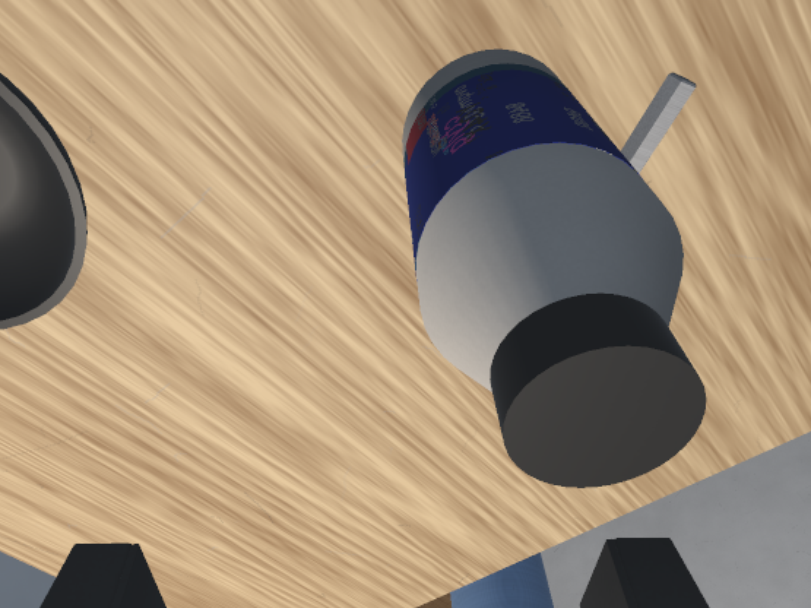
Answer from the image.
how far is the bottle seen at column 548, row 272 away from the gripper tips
5.9 cm
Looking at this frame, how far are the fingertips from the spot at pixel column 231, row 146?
13.4 cm
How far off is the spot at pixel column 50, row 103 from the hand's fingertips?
16.0 cm
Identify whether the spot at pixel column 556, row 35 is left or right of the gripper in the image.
right
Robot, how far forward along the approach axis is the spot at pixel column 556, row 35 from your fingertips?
12.6 cm
